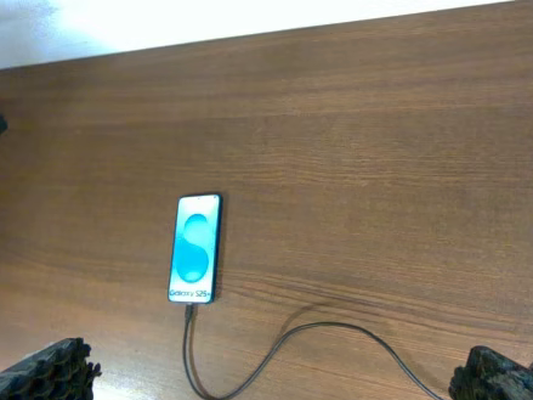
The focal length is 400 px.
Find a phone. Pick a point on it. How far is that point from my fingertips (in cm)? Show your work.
Where the fingertips would meet: pixel (277, 362), depth ≈ 9.5 cm
Phone: pixel (199, 212), depth ≈ 58.5 cm
Forward = object depth - fingertip depth = 58.5 - 9.5 = 49.0 cm
Right of the fingertips ≈ -11.6 cm
Down from the fingertips ≈ -4.3 cm
Total distance = sqrt(forward^2 + right^2 + down^2) = sqrt(49.0^2 + (-11.6)^2 + (-4.3)^2) = 50.5 cm
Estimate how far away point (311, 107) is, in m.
0.570
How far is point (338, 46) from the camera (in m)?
0.579
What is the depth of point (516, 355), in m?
0.408
